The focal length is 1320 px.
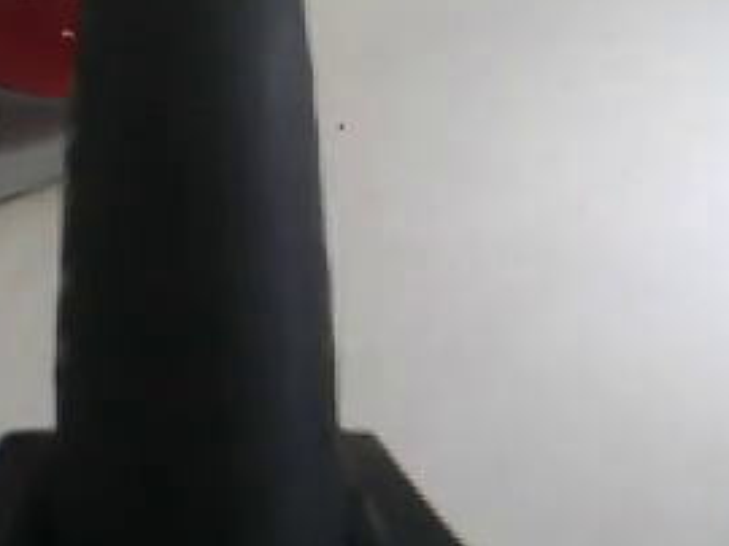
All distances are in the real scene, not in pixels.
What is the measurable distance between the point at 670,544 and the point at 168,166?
273 mm

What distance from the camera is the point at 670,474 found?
0.35 meters

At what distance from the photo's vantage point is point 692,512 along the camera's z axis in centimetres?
34.6

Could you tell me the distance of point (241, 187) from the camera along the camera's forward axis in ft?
0.30

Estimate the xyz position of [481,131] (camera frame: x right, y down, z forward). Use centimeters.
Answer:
(3.2, -3.9, 37.2)

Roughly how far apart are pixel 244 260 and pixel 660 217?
31.1 centimetres

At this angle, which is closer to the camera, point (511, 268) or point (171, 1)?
point (171, 1)

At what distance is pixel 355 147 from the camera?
35.1 centimetres

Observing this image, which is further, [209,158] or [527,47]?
[527,47]

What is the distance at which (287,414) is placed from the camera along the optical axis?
0.290 ft

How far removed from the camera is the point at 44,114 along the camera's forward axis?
0.913ft

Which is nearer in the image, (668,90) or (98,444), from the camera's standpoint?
(98,444)

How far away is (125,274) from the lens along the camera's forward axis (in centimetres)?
8.8

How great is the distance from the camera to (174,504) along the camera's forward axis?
8.5cm

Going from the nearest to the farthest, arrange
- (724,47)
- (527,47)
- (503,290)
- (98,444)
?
(98,444) < (503,290) < (527,47) < (724,47)

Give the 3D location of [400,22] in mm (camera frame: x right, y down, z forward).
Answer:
(11, -71, 378)

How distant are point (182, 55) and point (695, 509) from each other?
11.04 inches

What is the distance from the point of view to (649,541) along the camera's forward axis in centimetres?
33.7

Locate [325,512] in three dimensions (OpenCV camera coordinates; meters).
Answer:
(-0.003, 0.016, 0.090)

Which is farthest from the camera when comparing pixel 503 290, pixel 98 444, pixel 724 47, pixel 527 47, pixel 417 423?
pixel 724 47

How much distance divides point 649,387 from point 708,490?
28mm
